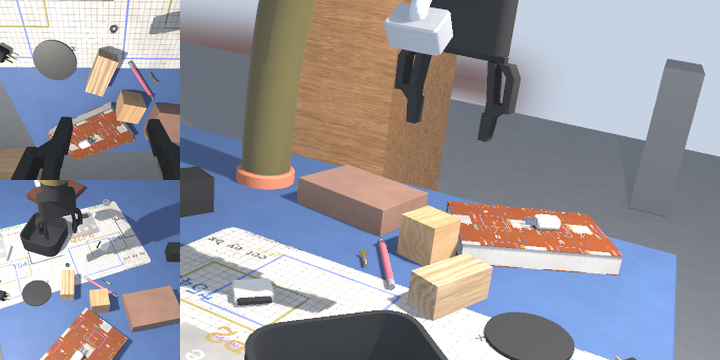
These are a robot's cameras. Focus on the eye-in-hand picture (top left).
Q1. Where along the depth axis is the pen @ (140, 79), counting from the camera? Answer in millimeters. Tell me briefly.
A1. In camera coordinates, the pen @ (140, 79) has a depth of 326mm.

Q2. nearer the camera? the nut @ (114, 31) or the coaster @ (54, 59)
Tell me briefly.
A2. Of the nut @ (114, 31) and the coaster @ (54, 59), the lower depth value goes to the nut.

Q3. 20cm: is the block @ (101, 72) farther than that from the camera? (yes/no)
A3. Yes

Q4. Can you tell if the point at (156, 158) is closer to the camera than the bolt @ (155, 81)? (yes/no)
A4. No

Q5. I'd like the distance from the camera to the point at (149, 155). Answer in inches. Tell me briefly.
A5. Looking through the camera, the point at (149, 155) is about 65.3in away.

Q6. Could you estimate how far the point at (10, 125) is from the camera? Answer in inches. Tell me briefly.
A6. Along the camera's viewing axis, the point at (10, 125) is 58.5in out.

